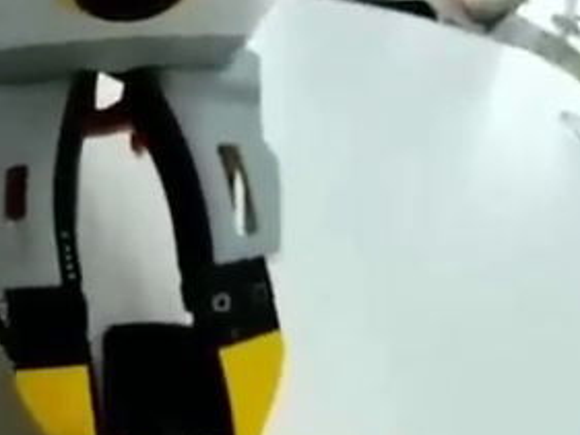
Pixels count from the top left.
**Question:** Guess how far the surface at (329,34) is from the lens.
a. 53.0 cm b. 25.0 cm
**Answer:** a

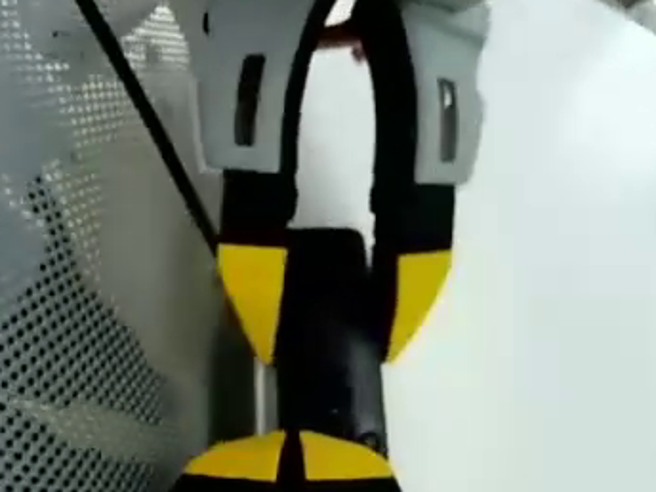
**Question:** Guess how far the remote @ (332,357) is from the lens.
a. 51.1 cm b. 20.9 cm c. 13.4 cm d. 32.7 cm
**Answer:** c

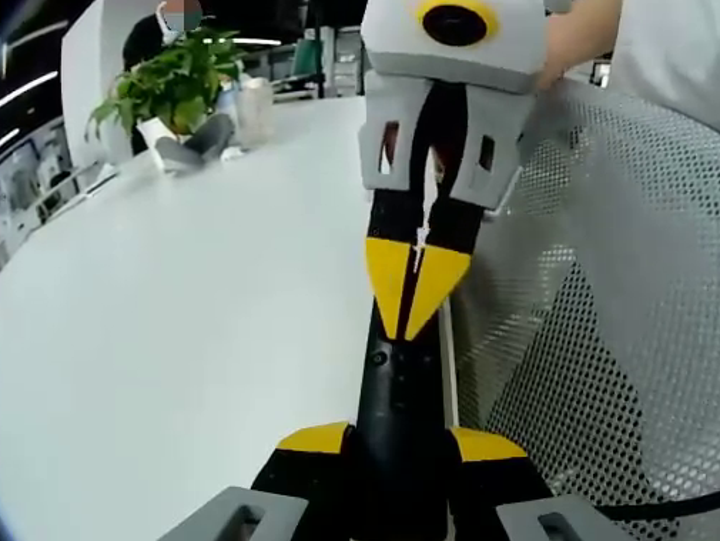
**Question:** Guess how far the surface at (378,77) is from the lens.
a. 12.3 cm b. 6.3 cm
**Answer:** a

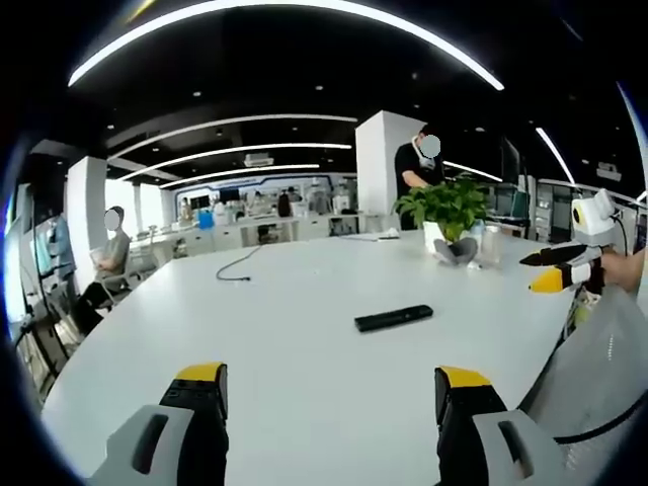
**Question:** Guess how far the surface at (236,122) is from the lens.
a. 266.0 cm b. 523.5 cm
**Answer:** a

